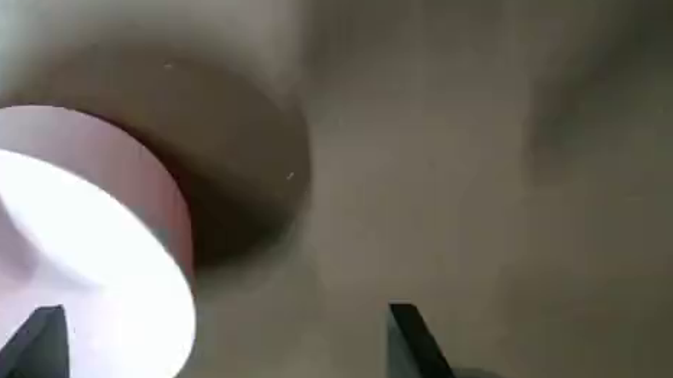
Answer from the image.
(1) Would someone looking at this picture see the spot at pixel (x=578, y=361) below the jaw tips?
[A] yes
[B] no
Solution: [A] yes
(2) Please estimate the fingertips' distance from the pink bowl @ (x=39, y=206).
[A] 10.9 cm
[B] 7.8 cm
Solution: [A] 10.9 cm
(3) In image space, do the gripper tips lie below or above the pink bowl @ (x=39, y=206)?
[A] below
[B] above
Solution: [A] below
